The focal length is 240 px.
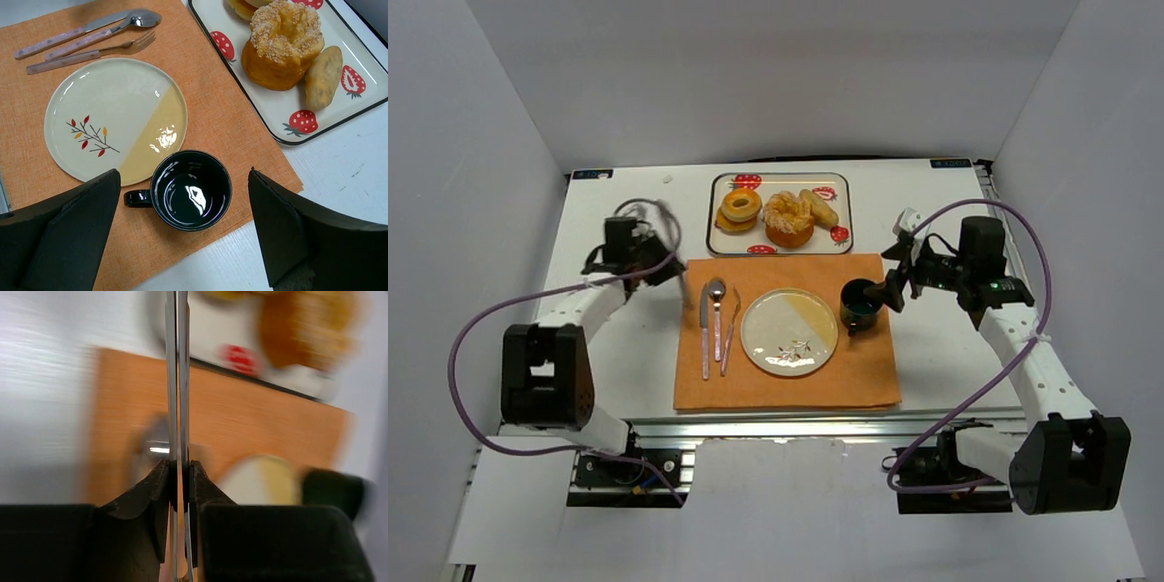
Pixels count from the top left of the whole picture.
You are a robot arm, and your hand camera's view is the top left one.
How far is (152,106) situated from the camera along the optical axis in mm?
365

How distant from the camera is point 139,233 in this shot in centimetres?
31.0

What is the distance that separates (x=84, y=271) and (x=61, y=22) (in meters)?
0.444

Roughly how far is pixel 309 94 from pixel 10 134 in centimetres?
44.8

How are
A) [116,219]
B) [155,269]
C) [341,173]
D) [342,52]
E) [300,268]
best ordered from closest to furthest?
[300,268] < [155,269] < [116,219] < [341,173] < [342,52]

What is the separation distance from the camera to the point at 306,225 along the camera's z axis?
0.245ft

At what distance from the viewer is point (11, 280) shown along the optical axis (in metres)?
0.064

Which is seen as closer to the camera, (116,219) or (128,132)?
(116,219)

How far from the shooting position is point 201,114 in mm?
368

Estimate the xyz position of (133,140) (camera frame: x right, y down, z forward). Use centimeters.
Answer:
(-8.8, -1.2, 34.5)

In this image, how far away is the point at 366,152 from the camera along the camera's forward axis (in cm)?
38.6

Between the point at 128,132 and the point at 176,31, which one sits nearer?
the point at 128,132

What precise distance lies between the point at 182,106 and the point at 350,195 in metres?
0.292

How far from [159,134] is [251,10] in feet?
0.913

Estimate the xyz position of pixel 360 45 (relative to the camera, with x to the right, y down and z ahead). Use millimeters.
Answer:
(315, -197, 445)

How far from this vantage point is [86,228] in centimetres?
10.2

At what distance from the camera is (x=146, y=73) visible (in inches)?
15.09

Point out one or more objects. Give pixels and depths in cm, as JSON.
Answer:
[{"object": "bread", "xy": [282, 45], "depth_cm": 33.2}]
